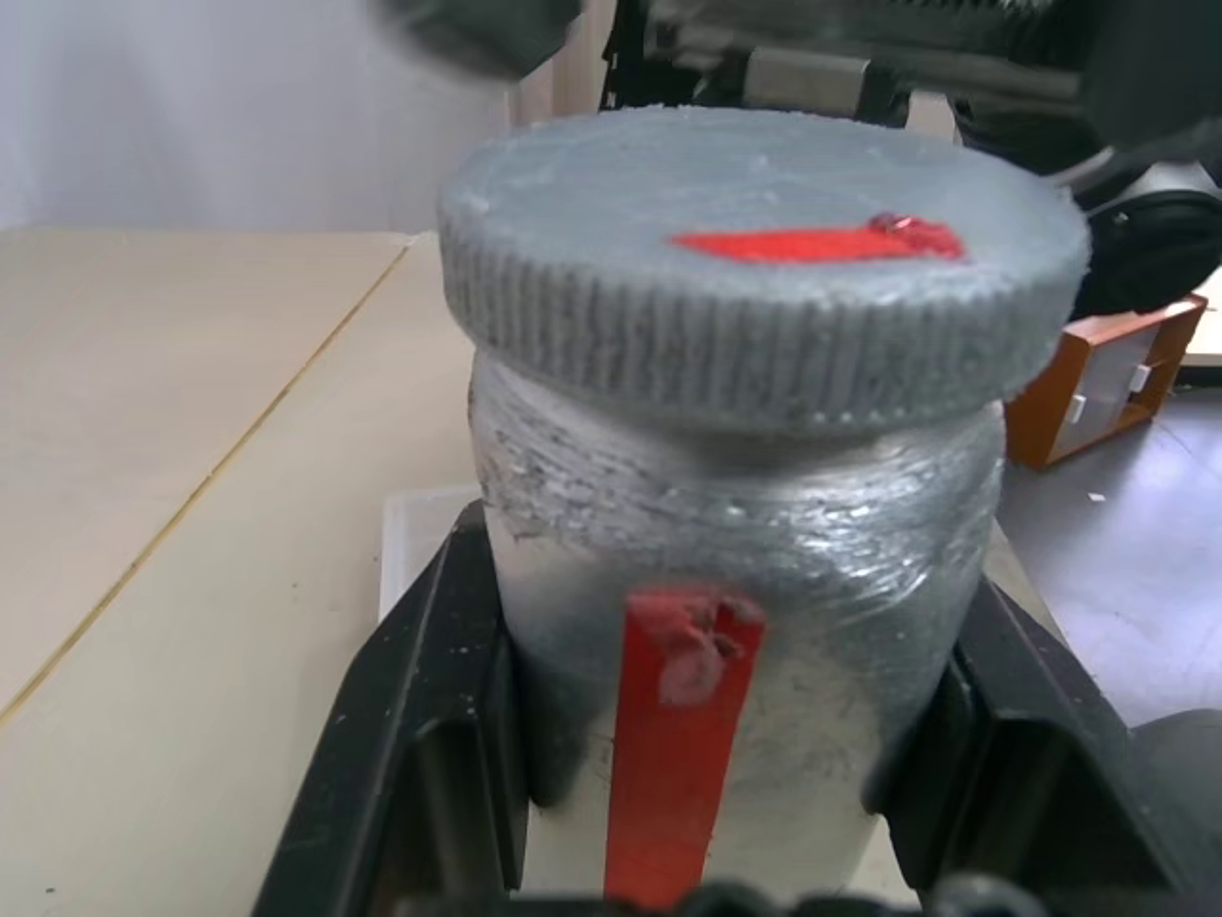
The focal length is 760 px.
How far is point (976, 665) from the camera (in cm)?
6.4
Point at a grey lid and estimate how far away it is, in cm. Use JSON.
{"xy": [757, 329], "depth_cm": 4.8}
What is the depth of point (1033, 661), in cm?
6.5
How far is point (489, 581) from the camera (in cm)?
7.2
